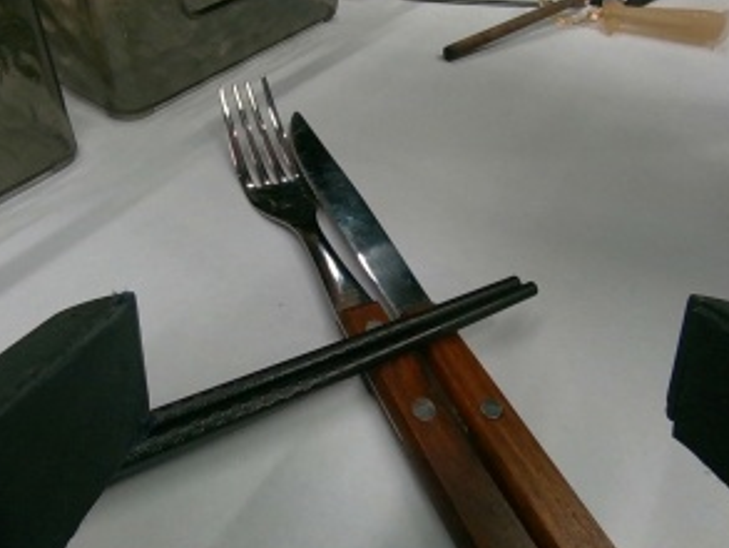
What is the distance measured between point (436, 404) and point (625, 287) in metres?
0.098

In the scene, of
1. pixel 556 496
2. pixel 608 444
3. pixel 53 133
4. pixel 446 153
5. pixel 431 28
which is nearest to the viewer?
pixel 556 496

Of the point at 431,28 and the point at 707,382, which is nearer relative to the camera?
the point at 707,382

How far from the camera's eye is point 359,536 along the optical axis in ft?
0.412

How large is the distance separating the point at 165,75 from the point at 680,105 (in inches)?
10.44

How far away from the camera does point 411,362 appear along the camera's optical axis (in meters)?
0.147

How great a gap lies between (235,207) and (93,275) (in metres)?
0.052

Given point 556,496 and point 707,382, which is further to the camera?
point 556,496

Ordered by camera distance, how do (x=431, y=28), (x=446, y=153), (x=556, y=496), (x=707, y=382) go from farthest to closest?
(x=431, y=28) > (x=446, y=153) > (x=556, y=496) > (x=707, y=382)

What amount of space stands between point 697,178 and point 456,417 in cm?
18.9

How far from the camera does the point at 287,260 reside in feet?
0.585

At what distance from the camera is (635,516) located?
5.45 inches

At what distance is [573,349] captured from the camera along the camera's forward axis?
0.172m

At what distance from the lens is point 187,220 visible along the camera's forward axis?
0.601ft

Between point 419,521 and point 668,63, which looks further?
point 668,63

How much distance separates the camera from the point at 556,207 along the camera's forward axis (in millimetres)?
219

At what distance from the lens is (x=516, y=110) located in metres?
0.265

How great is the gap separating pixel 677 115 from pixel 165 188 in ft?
0.860

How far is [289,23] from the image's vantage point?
26.6 cm

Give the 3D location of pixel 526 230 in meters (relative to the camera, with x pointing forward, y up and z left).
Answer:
(0.207, 0.017, -0.062)

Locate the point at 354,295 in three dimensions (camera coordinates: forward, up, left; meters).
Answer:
(0.165, -0.006, 0.003)

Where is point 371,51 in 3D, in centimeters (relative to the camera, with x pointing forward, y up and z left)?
(28.3, 11.7, -0.4)

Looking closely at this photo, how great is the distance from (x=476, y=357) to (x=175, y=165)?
0.421 feet
